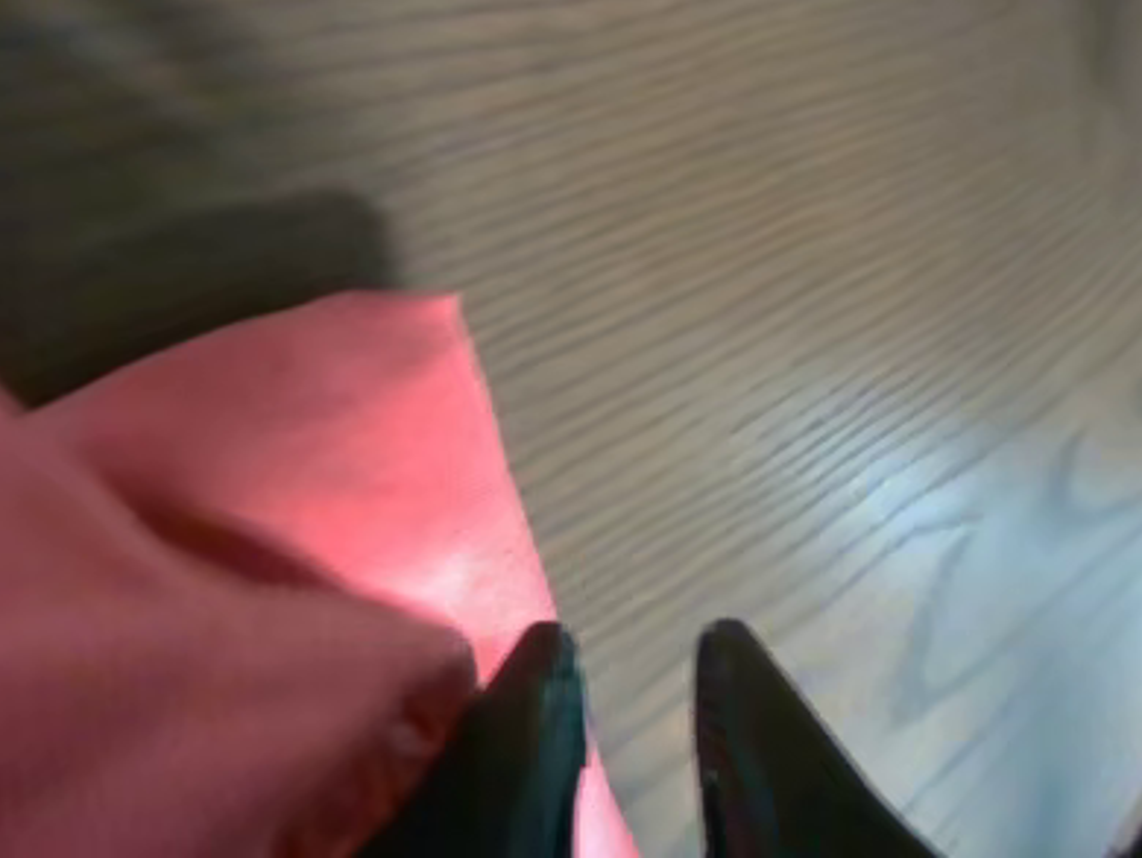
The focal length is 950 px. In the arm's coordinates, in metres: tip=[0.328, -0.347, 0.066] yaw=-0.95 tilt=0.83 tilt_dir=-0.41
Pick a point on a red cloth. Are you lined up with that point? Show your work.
Red cloth: at (139, 540)
Going straight down, the gripper lands at: (352, 543)
Offset right in the image ~ -0.028 m
Offset up in the image ~ 0.004 m
Image right, in the arm's axes = (cos(yaw), sin(yaw)) = (cos(-0.95), sin(-0.95)) = (0.582, -0.813)
Image up, in the arm's axes = (-sin(yaw), cos(yaw)) = (0.813, 0.582)
Move = offset right * image right + offset up * image up = -0.028 * (0.582, -0.813) + 0.004 * (0.813, 0.582) = (-0.013, 0.025) m
Goal = tip + move = (0.328, -0.347) + (-0.013, 0.025) = (0.315, -0.322) m
Distance to move = sqrt((-0.013)**2 + 0.025**2) = 0.028 m
Lined up (within 0.02 m)? 0.028 >= 0.02, so no
